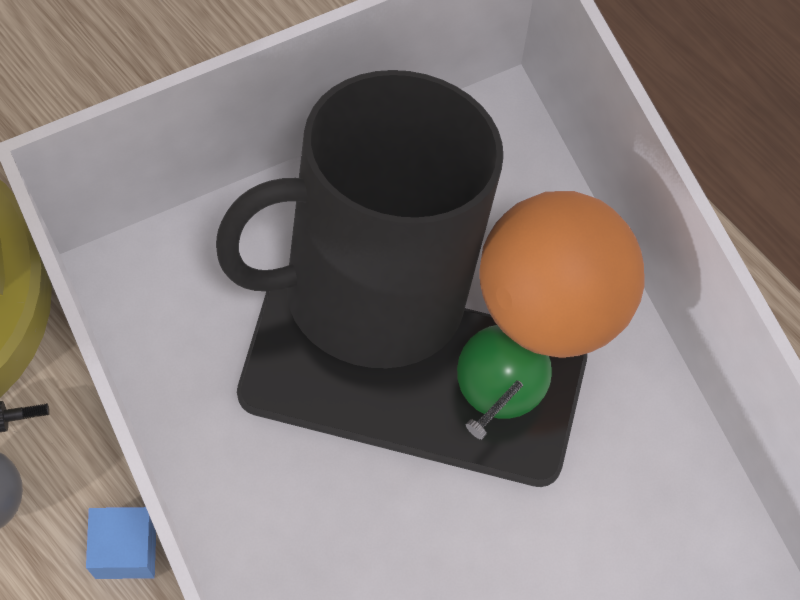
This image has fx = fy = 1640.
From where the picture was taken, the point at 661,368 is about 780mm away.
The depth of the ball near 499,371 is 726mm.
As far as I can tell, the point at 646,296 is 792mm from the camera.
From the viewpoint of this photo, the mug near 368,257 is 688mm away.
The estimated depth of the bolt near 492,412 from the camera is 717mm.
Relative to the camera, the point at 492,35 sits at a depth of 790mm.
